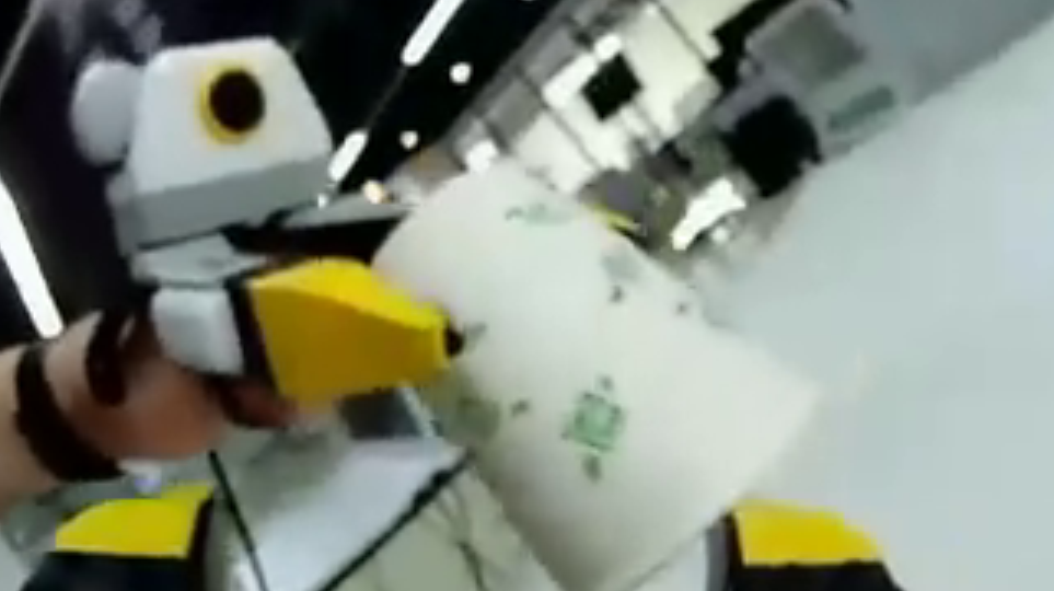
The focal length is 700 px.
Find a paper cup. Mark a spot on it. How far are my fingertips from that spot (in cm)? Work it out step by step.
Where the fingertips would meet: pixel (517, 479), depth ≈ 12.8 cm
Paper cup: pixel (615, 421), depth ≈ 11.8 cm
Ahead = object depth − fingertip depth = 11.8 − 12.8 = -1.0 cm
Right of the fingertips ≈ 1.6 cm
Down from the fingertips ≈ -1.5 cm
Straight-line distance = √(ahead² + right² + down²) = √((-1.0)² + 1.6² + (-1.5)²) = 2.4 cm
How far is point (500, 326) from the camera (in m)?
0.129
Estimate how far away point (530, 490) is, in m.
0.123
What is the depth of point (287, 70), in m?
0.242
